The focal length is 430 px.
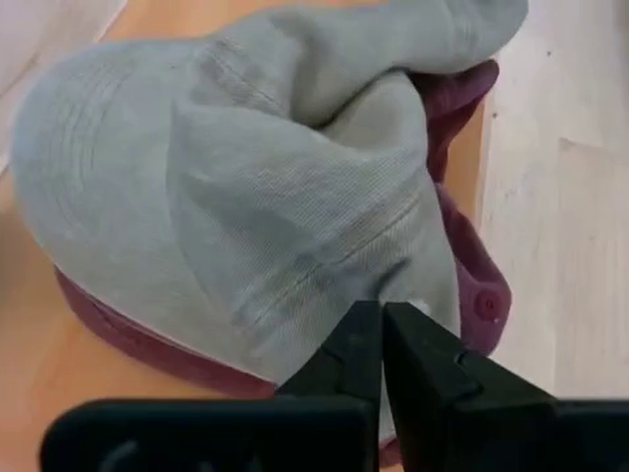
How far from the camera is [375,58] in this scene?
0.15 meters

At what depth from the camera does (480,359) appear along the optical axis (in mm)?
69

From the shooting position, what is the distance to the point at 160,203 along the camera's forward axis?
15.5cm

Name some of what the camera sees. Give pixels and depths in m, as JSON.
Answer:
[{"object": "brim", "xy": [115, 172], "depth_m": 0.161}]

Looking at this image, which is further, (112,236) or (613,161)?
(613,161)

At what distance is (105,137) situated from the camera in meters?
0.17

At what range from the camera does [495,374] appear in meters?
0.06

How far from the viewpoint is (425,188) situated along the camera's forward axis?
0.12 metres

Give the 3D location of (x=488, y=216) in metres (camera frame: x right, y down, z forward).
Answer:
(0.104, -0.011, 0.248)

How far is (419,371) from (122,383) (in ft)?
0.58

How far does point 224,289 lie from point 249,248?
0.049 ft

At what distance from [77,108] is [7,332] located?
12.0cm

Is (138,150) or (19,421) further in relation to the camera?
(19,421)

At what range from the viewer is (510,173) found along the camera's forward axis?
0.864ft

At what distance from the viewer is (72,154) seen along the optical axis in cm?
16.5

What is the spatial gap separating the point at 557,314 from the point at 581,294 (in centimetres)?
2.0

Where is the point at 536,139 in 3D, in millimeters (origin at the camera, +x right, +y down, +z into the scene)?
(149, -65, 276)

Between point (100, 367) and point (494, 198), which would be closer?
point (100, 367)
